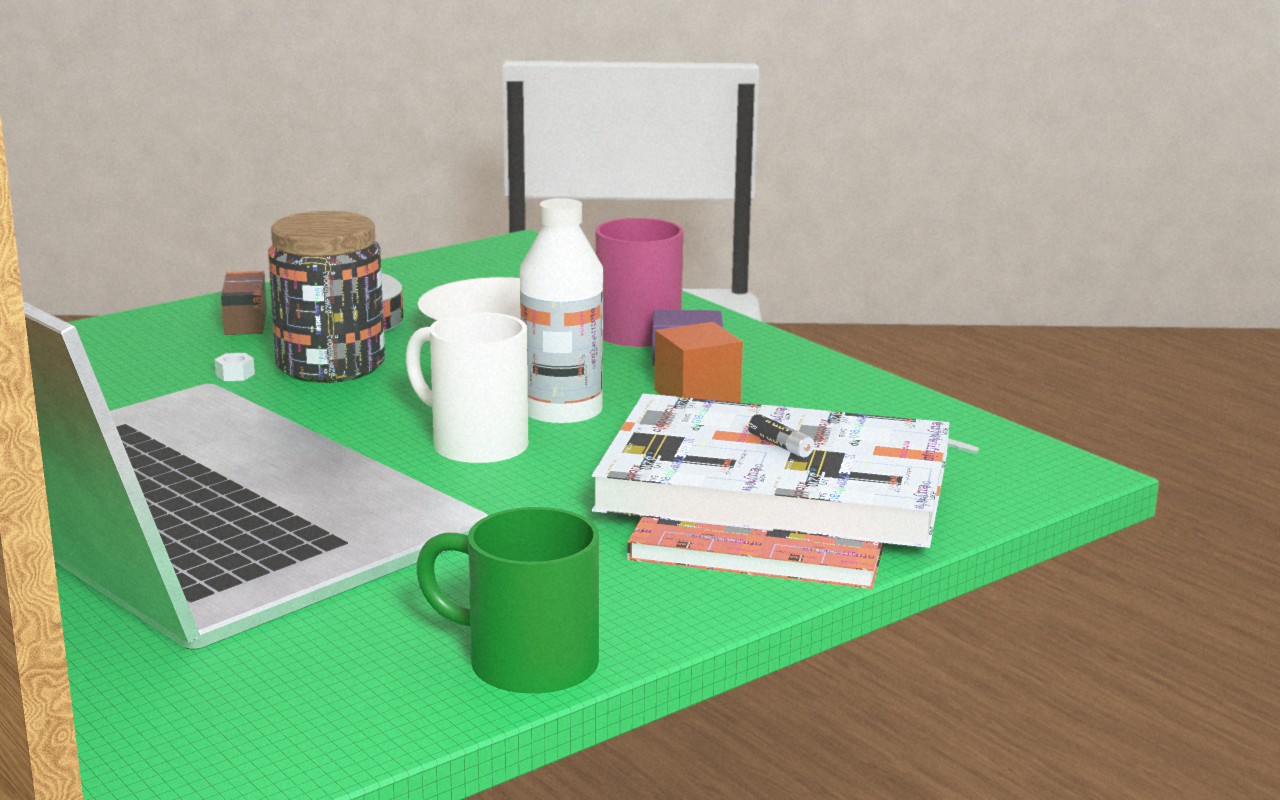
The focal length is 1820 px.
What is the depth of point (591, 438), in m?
1.308
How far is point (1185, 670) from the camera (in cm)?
285.3
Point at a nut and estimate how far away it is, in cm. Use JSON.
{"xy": [234, 367], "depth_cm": 140.2}
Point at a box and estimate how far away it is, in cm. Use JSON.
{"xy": [244, 302], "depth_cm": 149.5}
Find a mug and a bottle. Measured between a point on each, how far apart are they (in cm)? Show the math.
Mug: pixel (475, 385), depth ≈ 124.4 cm
Bottle: pixel (562, 317), depth ≈ 130.5 cm
Difference in the image plane ≈ 7.5 cm
Depth difference = 130.5 - 124.4 = 6.1 cm
Distance = √(difference in the image plane² + depth difference²) = √(7.5² + 6.1²) = 9.7 cm
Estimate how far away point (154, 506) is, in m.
1.163
